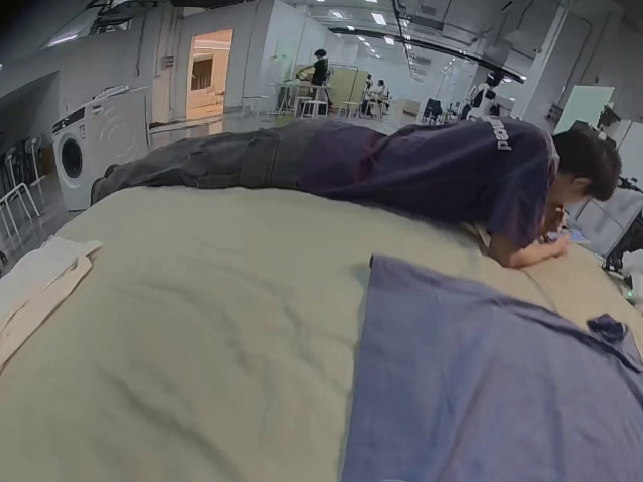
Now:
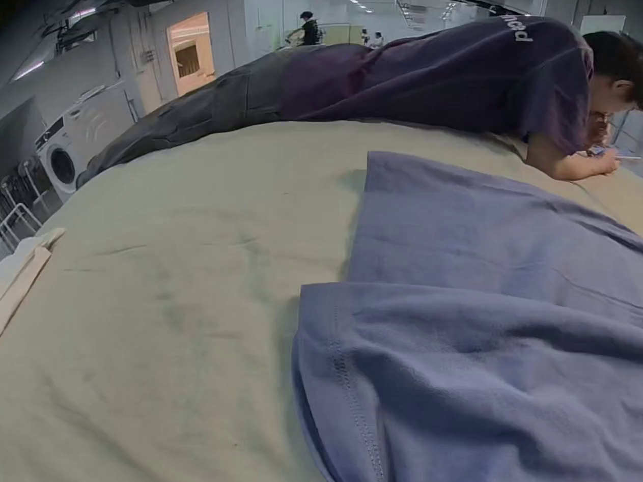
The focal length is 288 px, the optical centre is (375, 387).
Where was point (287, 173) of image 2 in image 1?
[311, 257]
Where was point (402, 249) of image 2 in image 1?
[391, 336]
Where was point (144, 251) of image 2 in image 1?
[202, 298]
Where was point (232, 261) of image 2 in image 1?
[282, 327]
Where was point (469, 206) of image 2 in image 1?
[435, 304]
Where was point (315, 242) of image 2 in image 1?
[337, 324]
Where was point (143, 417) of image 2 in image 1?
[227, 424]
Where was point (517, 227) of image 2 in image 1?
[466, 320]
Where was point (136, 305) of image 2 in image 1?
[207, 344]
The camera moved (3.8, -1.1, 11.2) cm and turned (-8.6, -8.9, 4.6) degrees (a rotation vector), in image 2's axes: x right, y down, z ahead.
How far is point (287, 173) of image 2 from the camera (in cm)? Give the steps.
In image 1: (311, 257)
Lens distortion: too large to triangulate
Depth ≈ 22.6 cm
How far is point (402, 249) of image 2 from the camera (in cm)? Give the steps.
In image 1: (391, 336)
Lens distortion: too large to triangulate
Depth ≈ 17.6 cm
